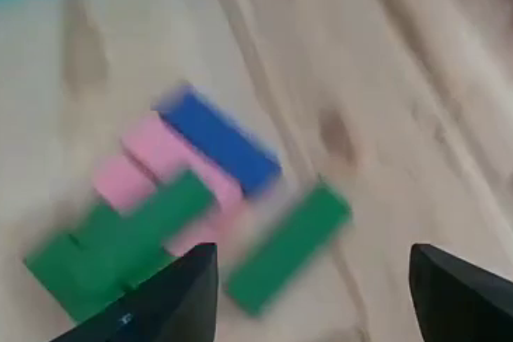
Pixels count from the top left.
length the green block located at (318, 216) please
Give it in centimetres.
That's around 7.3 cm.
